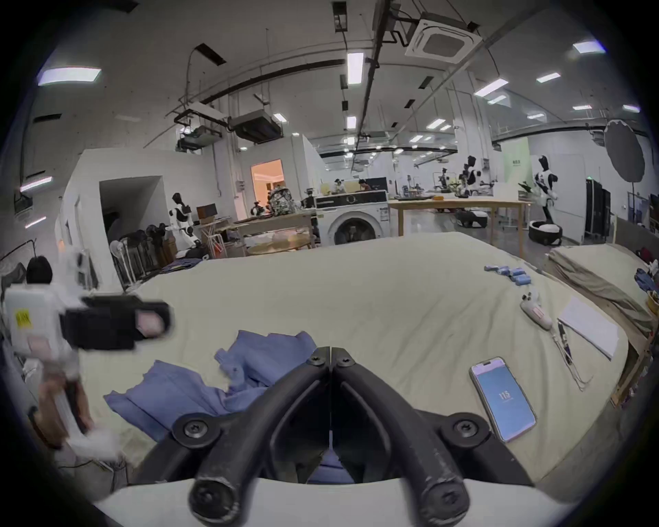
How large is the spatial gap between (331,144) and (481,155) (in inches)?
245.62

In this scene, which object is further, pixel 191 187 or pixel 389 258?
pixel 191 187

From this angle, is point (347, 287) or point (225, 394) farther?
point (347, 287)

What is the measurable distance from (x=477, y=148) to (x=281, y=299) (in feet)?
23.625

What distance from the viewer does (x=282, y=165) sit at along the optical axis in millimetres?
5859

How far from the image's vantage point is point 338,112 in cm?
711.6

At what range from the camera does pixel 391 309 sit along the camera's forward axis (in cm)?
46.0

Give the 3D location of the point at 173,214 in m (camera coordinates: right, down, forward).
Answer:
(-3.065, -0.964, 2.949)

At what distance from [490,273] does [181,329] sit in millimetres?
1004

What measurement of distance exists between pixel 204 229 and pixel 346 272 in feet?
15.661

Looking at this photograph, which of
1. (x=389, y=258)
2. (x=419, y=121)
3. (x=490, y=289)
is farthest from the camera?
(x=419, y=121)

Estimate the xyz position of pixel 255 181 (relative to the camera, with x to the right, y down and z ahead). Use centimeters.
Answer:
(-257.2, -287.9, 613.0)

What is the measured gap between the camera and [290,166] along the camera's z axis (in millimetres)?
5866

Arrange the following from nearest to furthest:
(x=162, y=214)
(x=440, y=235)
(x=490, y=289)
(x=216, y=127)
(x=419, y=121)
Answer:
(x=490, y=289)
(x=440, y=235)
(x=162, y=214)
(x=216, y=127)
(x=419, y=121)

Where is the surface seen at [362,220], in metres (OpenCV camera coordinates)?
(0.272, -0.353, 1.549)

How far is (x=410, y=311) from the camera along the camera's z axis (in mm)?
436

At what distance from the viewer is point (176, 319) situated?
0.500m

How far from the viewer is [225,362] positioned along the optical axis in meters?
0.335

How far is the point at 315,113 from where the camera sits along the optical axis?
708.1 centimetres

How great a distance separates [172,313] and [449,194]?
227.4cm

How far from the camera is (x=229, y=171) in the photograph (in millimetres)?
5304

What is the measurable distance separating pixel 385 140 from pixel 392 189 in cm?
239.3

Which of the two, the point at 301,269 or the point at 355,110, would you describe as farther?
the point at 355,110
